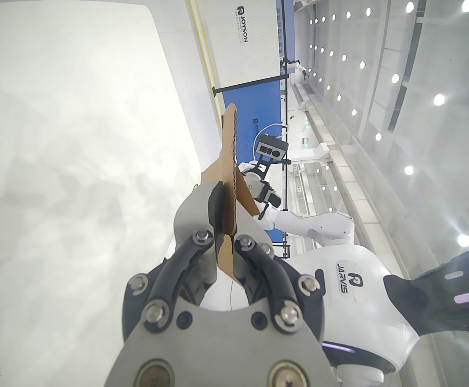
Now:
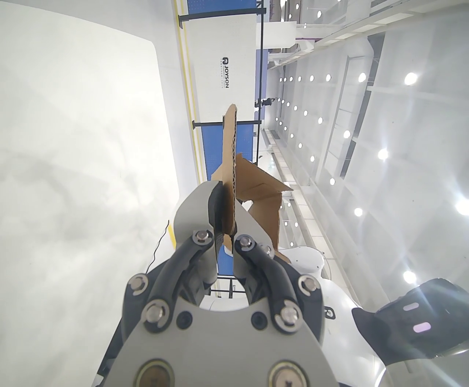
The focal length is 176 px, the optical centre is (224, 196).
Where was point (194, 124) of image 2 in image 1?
[214, 91]
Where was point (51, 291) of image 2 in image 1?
[86, 261]
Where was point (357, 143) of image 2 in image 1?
[408, 88]
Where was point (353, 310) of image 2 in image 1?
[385, 277]
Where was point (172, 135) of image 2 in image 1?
[193, 107]
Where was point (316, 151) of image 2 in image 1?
[358, 103]
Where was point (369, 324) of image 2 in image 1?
[403, 292]
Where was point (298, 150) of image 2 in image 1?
[337, 103]
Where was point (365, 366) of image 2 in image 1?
[395, 335]
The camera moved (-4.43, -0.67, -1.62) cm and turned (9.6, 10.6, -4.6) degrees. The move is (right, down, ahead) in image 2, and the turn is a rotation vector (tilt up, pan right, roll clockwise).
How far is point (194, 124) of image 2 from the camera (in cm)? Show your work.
Match in image 1: (214, 91)
Lens distortion: small
Corrected for the turn = (214, 91) rotated by (-9.6, -10.6, 4.6) degrees = (190, 124)
Shift in x = 190 − 194 = -4 px, too small to triangulate
Depth ≈ 304.1 cm
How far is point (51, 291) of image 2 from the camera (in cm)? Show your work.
Match in image 1: (86, 261)
Lens distortion: too large to triangulate
Depth ≈ 24.7 cm
